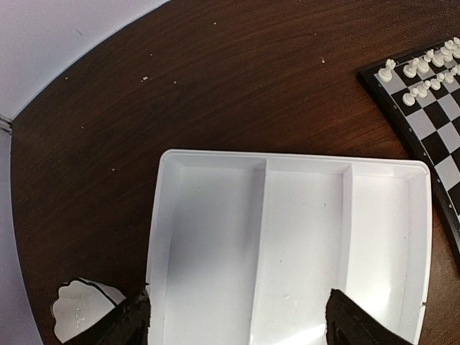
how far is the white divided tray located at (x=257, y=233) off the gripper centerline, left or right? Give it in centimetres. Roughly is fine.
Right: 2 cm
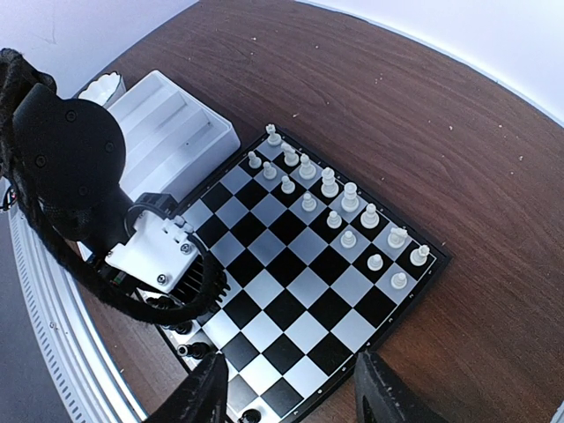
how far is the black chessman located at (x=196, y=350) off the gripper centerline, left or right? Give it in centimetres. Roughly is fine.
Left: 9 cm
